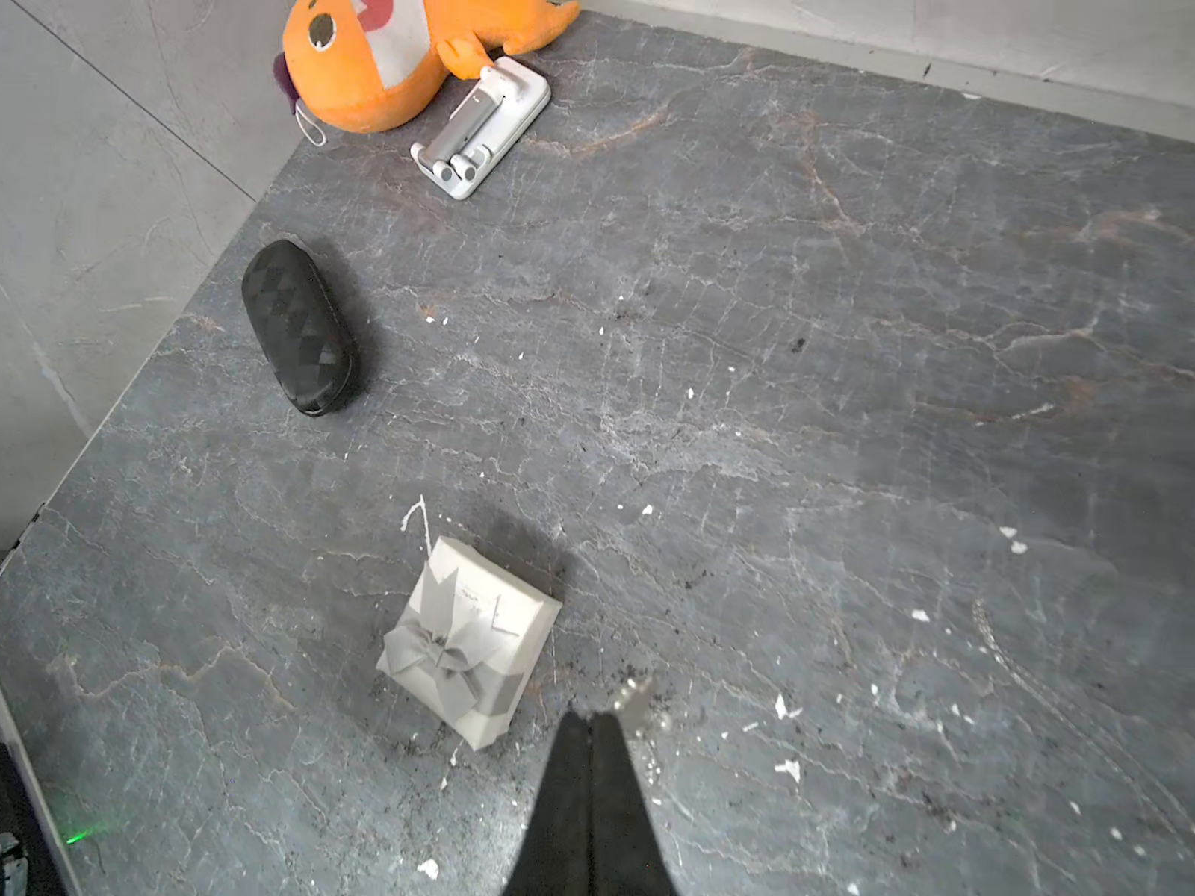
- If the black case near (307, 343) were slid sideways to the farther side edge of the photo, which edge would it reach, right or left?
- Right.
- To bring the black case near (307, 343) to the middle of the view, should the image content be dragged left or right?
- Right.
